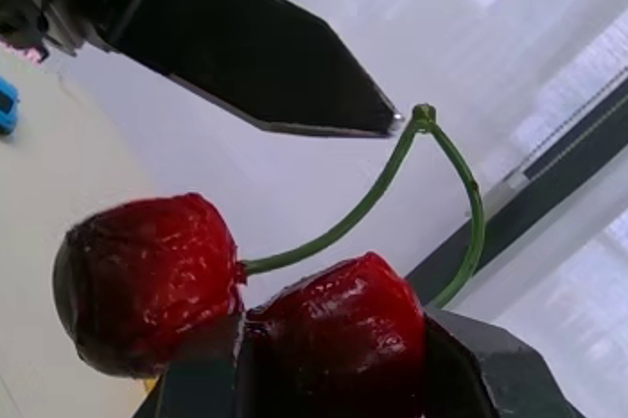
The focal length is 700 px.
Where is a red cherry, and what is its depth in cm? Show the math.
Location: (149, 273)
Endpoints: (61, 320), (236, 250)
Apparent span = √((236 − 61)² + (320 − 250)²) = 188 px
Real span ≈ 2.9 cm
Depth = focal length × real span / apparent span = 700 × 2.9 / 188 = 10.8 cm
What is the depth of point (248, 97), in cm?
14.5
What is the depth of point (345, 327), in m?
0.093
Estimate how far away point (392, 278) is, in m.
0.098
